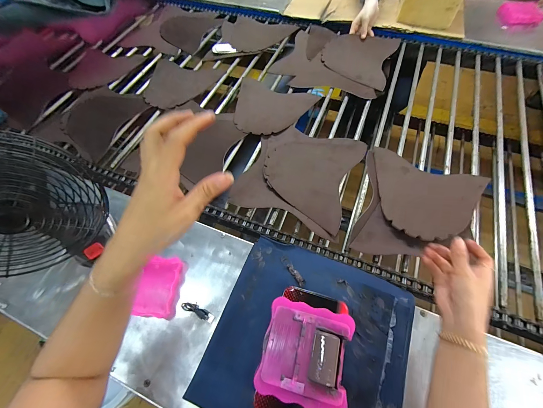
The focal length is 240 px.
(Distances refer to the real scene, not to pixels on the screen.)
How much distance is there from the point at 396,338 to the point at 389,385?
0.069 meters

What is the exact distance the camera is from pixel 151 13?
3.319 ft

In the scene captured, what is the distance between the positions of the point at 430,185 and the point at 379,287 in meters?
0.287

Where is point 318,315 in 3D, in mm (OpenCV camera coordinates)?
(61, 145, 312)

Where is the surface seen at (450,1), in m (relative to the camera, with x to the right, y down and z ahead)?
(0.555, -0.627, 0.742)

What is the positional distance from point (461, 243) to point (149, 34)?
1177mm

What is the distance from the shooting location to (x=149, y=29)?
3.082ft

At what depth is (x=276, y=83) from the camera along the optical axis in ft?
2.487

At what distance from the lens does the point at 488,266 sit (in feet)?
1.200

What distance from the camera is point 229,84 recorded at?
0.784 metres

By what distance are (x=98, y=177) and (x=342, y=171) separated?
61.3 cm

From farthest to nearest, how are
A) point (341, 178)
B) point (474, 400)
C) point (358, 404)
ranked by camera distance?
1. point (341, 178)
2. point (358, 404)
3. point (474, 400)

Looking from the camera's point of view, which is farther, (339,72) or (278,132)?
(339,72)

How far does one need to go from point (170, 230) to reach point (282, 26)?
969mm

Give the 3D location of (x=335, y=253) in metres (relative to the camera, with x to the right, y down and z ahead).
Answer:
(0.133, 0.104, 0.499)

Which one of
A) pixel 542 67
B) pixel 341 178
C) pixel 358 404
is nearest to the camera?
pixel 358 404

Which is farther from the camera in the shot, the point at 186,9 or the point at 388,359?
the point at 186,9

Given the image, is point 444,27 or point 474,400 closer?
point 474,400

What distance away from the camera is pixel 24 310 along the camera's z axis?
17.84 inches

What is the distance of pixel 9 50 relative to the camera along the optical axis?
791mm

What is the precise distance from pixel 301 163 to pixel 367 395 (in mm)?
461

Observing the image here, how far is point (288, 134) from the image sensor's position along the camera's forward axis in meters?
0.645

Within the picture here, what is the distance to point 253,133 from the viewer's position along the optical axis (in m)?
0.653
